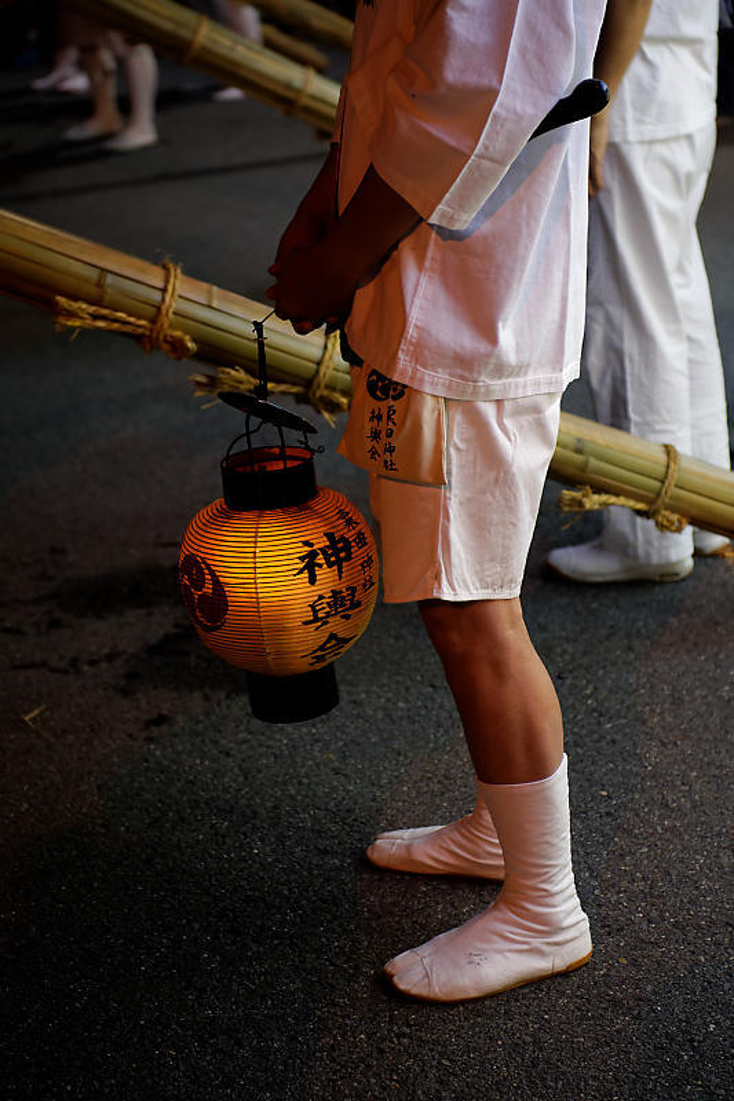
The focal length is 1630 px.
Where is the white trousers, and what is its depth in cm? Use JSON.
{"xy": [654, 319], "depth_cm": 285.6}
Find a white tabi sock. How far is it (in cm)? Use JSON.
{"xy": [519, 907], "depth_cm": 213.5}
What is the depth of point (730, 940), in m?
2.184
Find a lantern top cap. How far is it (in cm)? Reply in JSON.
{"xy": [266, 412], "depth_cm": 202.0}
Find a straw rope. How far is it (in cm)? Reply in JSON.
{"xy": [299, 390], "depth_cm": 259.9}
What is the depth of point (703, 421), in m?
3.065
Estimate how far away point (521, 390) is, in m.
1.918
